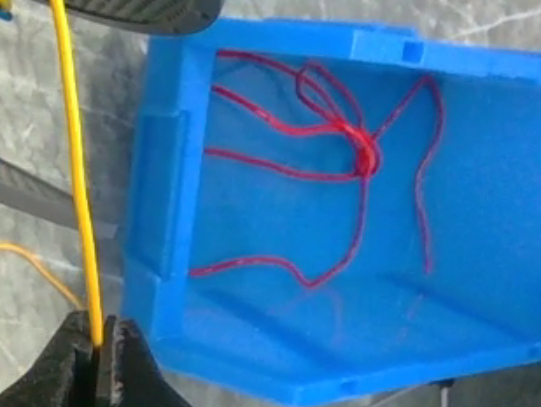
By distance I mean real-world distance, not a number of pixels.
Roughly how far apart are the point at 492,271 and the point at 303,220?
0.114 metres

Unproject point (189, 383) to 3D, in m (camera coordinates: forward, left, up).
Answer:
(0.426, 0.046, -0.102)

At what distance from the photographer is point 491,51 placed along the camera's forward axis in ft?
1.103

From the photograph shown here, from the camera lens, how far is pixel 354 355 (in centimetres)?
35.6

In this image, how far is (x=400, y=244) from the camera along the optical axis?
0.500 m

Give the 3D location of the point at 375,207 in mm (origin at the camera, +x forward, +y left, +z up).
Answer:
(480, -61, -3)

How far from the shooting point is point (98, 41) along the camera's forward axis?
0.341 m

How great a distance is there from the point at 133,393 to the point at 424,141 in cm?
41.6

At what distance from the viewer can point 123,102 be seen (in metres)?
0.356

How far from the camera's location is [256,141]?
1.341 feet

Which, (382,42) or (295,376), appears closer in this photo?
(382,42)

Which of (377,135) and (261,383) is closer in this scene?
(261,383)

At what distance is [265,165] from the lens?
0.411 m

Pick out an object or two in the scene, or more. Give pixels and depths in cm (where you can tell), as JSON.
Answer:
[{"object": "blue bin", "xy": [499, 244], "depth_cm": 46.4}, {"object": "yellow cable", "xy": [69, 102]}, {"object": "tangled red cable", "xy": [366, 153]}]

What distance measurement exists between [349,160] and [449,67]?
141mm

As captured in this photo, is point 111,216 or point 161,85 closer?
point 161,85

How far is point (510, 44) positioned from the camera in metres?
0.528

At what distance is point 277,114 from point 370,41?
0.416 ft
